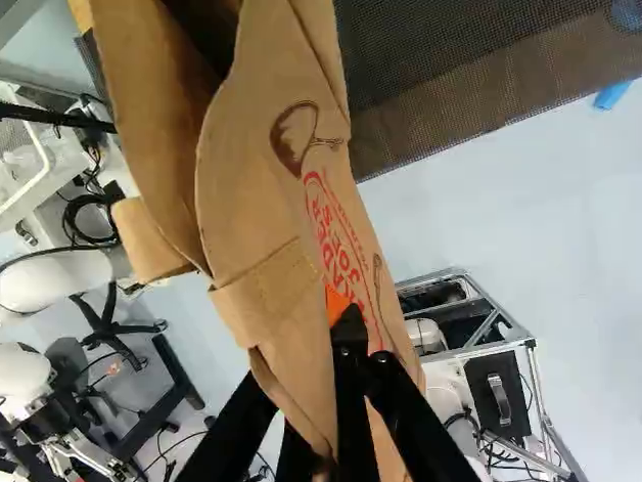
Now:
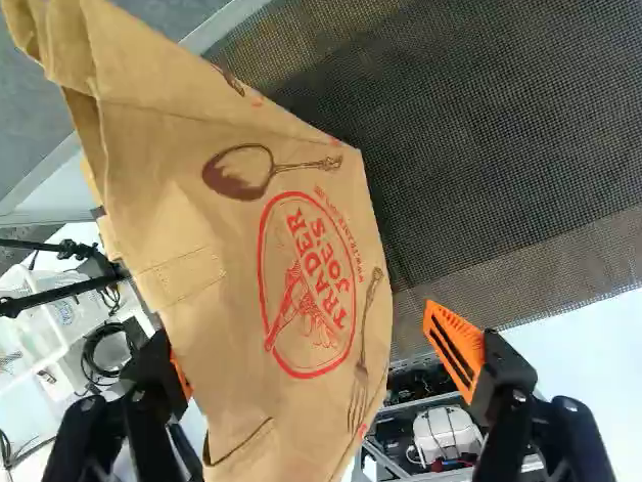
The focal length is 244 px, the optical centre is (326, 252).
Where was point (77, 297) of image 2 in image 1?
[59, 131]
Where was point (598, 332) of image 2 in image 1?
[556, 248]
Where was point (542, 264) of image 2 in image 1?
[489, 78]
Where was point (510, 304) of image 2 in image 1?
[459, 120]
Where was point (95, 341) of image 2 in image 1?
[77, 205]
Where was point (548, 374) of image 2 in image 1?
[506, 287]
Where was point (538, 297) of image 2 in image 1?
[484, 112]
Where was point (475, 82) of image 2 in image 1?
out of view
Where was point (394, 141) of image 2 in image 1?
out of view
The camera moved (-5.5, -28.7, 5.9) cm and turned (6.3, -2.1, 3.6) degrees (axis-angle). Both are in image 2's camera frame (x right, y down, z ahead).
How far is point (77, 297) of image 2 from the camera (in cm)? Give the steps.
Match in image 1: (59, 131)
Lens distortion: too large to triangulate
Depth ≈ 54.9 cm
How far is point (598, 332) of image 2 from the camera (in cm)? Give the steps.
Match in image 1: (556, 248)
Lens distortion: too large to triangulate
Depth ≈ 94.4 cm
